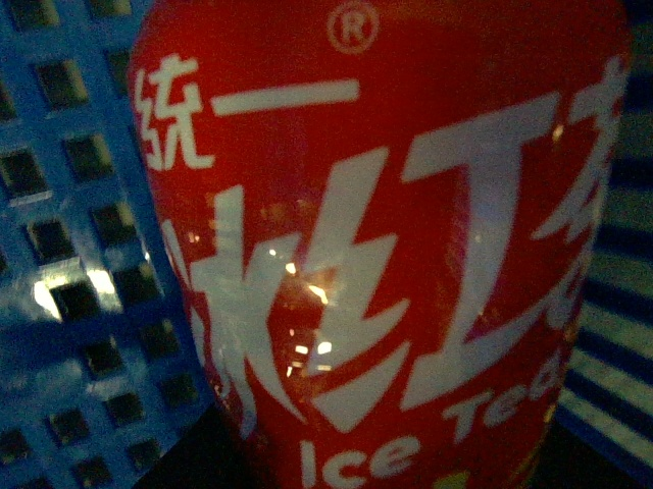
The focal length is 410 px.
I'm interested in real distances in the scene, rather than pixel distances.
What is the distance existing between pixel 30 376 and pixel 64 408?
0.037 ft

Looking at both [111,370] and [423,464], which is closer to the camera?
[423,464]

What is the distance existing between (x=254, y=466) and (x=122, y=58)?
0.083m

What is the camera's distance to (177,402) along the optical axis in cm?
10.7

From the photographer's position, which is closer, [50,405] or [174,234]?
[174,234]

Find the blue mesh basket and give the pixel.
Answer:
(70,256)

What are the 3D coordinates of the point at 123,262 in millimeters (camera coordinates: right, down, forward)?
(-47, 3, 95)

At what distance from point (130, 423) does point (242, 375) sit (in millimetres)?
62

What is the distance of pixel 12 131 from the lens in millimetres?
82

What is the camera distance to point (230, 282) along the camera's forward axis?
0.202 ft

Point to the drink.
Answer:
(388, 256)

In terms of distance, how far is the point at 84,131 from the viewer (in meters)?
0.085

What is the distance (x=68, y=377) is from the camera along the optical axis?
9.8 cm

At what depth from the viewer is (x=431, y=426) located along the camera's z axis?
60 millimetres

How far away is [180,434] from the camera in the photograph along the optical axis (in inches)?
4.30

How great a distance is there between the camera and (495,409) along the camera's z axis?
0.062 meters

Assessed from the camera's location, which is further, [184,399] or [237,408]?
[184,399]

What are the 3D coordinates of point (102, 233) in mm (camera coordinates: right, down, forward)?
(-51, -4, 92)
